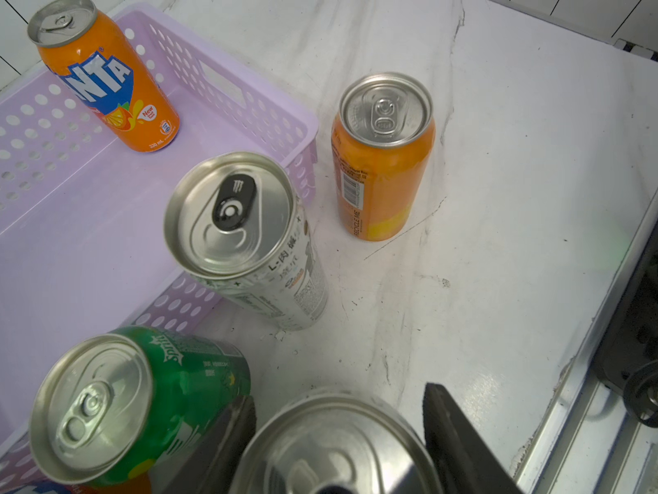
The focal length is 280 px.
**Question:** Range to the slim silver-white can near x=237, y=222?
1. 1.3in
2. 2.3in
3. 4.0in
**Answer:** 3

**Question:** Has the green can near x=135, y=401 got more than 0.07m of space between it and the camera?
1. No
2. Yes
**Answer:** 2

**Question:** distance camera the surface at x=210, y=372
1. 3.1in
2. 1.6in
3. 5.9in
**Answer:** 3

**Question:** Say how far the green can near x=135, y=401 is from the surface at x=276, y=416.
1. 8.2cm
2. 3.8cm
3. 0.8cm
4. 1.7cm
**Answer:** 1

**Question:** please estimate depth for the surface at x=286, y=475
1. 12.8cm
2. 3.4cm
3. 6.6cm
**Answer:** 3

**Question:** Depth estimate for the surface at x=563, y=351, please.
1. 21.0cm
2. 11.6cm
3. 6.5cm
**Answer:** 1

